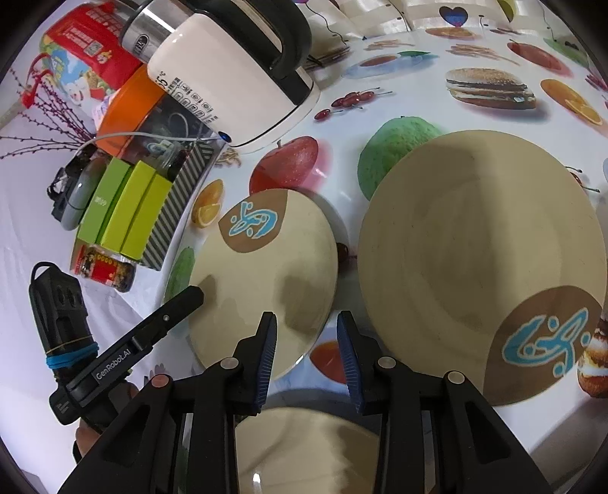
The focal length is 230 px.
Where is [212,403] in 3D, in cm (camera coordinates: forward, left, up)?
(5.7, 2.8, -4.4)

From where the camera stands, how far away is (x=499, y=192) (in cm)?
9.2

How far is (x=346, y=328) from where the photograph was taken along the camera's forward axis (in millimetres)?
100

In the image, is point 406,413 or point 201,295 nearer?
point 406,413

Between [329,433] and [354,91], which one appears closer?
[329,433]

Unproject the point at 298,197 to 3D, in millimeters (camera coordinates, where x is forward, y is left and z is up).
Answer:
(162, 4, 43)

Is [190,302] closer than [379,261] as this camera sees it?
No

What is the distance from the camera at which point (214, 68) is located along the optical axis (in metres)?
0.16

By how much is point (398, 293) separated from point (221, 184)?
249mm

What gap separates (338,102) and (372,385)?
0.839 feet

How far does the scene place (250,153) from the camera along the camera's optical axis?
264 mm

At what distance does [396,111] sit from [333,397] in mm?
223

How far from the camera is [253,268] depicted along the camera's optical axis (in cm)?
17.5

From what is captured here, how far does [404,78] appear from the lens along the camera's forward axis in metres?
0.17

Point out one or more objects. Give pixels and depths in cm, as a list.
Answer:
- larger cream plate [475, 258]: 9.5 cm

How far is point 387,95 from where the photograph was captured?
176 millimetres

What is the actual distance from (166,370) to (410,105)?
0.38 meters

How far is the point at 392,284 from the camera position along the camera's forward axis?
11.0 centimetres
